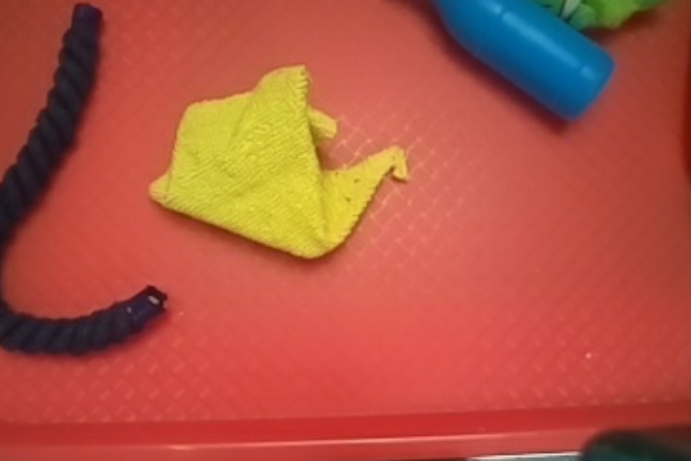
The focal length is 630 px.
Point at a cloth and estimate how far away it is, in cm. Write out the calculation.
Pixel: (266, 165)
Edge pixels: (193, 103), (349, 234)
Span in the image = sqrt((349 - 193)**2 + (234 - 103)**2) = 204 px
Physical span ~ 8.4 cm
Depth = focal length * physical span / span in the image = 630 * 8.4 / 204 = 25.9 cm
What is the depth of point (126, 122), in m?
0.28
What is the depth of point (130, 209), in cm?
28.2
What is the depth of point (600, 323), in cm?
28.4
